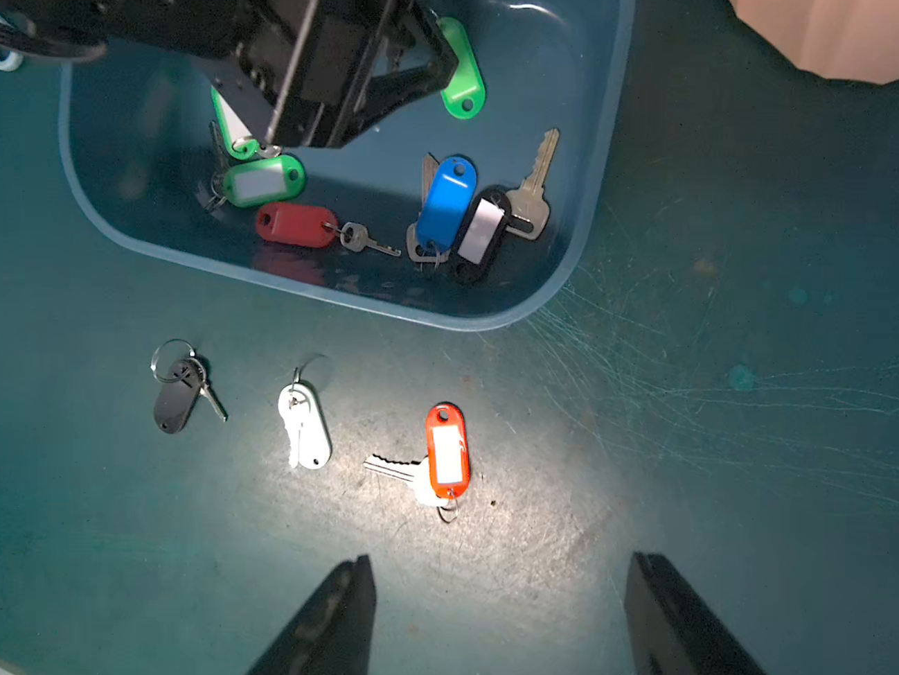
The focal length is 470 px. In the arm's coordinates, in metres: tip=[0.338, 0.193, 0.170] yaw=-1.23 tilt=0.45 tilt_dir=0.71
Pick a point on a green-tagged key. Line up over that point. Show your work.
Green-tagged key: at (465, 94)
Where the gripper would land: (548, 423)
Error right in the picture: about -0.045 m
Error up in the picture: about 0.160 m
Picture right, in the arm's axes = (cos(yaw), sin(yaw)) = (cos(-1.23), sin(-1.23)) = (0.334, -0.942)
Picture up, in the arm's axes = (-sin(yaw), cos(yaw)) = (0.942, 0.334)
Move = error right * picture right + error up * picture up = -0.045 * (0.334, -0.942) + 0.160 * (0.942, 0.334) = (0.136, 0.096) m
Goal = tip + move = (0.338, 0.193) + (0.136, 0.096) = (0.474, 0.289) m
Distance to move = sqrt(0.136^2 + 0.096^2) = 0.166 m
Lined up already (within 0.02 m)? 0.166 >= 0.02, so no
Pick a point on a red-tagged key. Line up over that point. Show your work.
Red-tagged key: at (294, 224)
Where the gripper would land: (548, 423)
Error right in the picture: about -0.144 m
Error up in the picture: about 0.101 m
Picture right, in the arm's axes = (cos(yaw), sin(yaw)) = (cos(-1.23), sin(-1.23)) = (0.334, -0.942)
Picture up, in the arm's axes = (-sin(yaw), cos(yaw)) = (0.942, 0.334)
Move = error right * picture right + error up * picture up = -0.144 * (0.334, -0.942) + 0.101 * (0.942, 0.334) = (0.047, 0.169) m
Goal = tip + move = (0.338, 0.193) + (0.047, 0.169) = (0.385, 0.362) m
Distance to move = sqrt(0.047^2 + 0.169^2) = 0.175 m
Lined up already (within 0.02 m)? 0.175 >= 0.02, so no
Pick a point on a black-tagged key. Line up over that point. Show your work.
Black-tagged key: at (179, 394)
Where the gripper would land: (548, 423)
Error right in the picture: about -0.228 m
Error up in the picture: about 0.007 m
Picture right, in the arm's axes = (cos(yaw), sin(yaw)) = (cos(-1.23), sin(-1.23)) = (0.334, -0.942)
Picture up, in the arm's axes = (-sin(yaw), cos(yaw)) = (0.942, 0.334)
Move = error right * picture right + error up * picture up = -0.228 * (0.334, -0.942) + 0.007 * (0.942, 0.334) = (-0.070, 0.217) m
Goal = tip + move = (0.338, 0.193) + (-0.070, 0.217) = (0.268, 0.410) m
Distance to move = sqrt((-0.070)^2 + 0.217^2) = 0.228 m
Lined up already (within 0.02 m)? 0.228 >= 0.02, so no
